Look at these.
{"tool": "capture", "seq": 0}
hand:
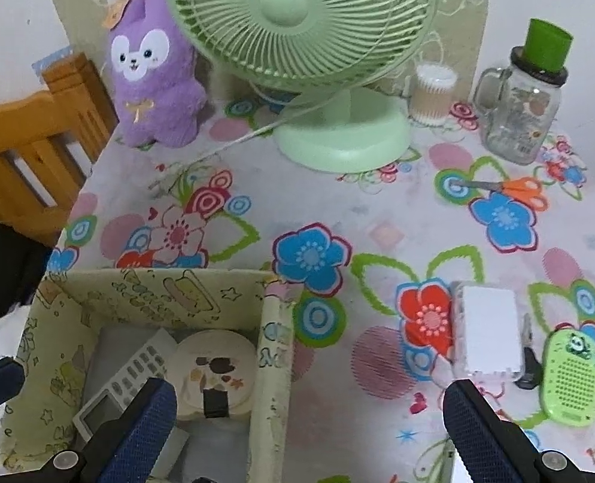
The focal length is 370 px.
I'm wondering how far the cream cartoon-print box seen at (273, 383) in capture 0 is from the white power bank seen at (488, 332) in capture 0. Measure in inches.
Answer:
About 7.1 inches.
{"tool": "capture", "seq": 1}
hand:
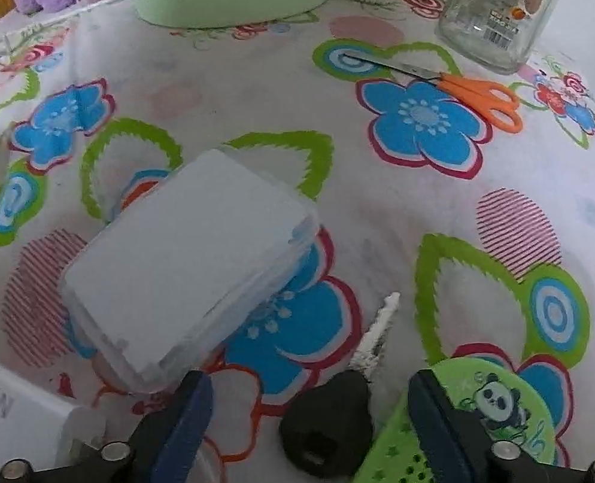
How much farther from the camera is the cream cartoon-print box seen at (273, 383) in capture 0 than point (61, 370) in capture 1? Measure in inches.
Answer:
3.0 inches.
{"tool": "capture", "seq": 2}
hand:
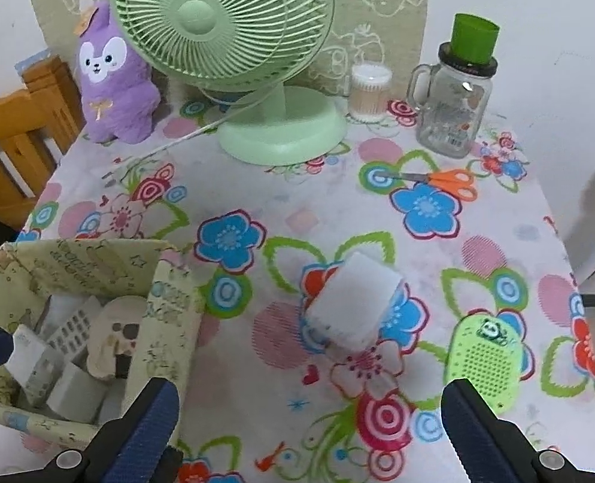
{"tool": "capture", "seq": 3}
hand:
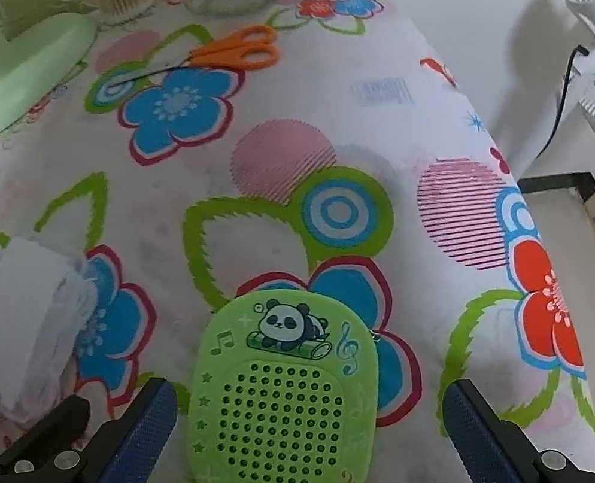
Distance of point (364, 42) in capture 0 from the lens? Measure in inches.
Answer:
About 9.8 inches.
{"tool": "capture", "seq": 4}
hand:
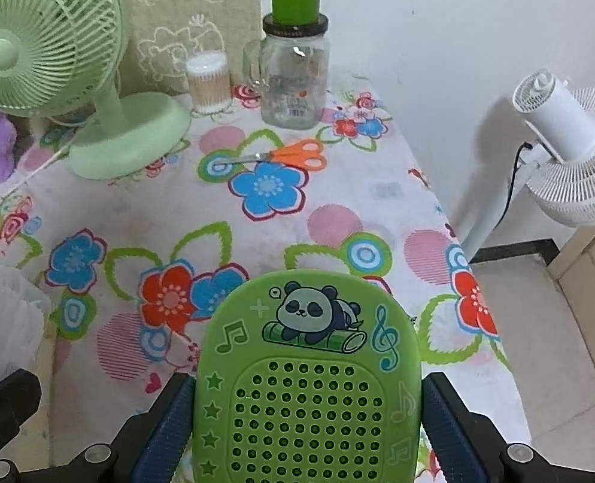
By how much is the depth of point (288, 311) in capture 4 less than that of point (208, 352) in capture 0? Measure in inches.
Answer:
5.8 inches.
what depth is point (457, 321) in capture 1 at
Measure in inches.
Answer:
About 5.4 inches.
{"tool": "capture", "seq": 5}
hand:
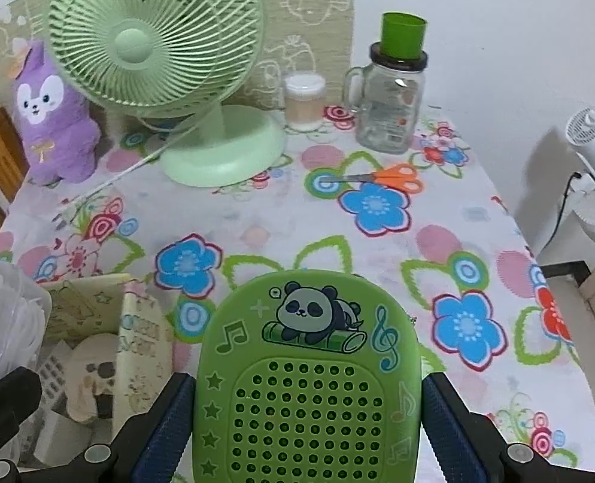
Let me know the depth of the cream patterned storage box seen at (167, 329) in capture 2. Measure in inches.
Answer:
About 9.7 inches.
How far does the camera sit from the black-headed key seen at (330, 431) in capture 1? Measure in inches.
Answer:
About 4.3 inches.
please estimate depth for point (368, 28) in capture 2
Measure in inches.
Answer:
About 18.1 inches.
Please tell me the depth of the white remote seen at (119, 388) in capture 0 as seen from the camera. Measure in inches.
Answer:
About 10.2 inches.
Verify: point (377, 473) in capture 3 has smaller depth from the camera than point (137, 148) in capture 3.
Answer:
Yes.
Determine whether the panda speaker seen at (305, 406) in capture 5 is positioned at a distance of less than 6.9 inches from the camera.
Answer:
Yes.
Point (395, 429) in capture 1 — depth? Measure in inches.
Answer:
About 4.3 inches.
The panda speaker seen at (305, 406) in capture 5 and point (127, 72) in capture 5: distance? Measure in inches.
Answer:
About 12.3 inches.
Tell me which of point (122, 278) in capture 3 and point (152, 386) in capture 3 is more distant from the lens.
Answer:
Point (122, 278) in capture 3.
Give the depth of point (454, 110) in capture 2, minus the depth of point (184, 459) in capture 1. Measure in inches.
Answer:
12.5 inches.
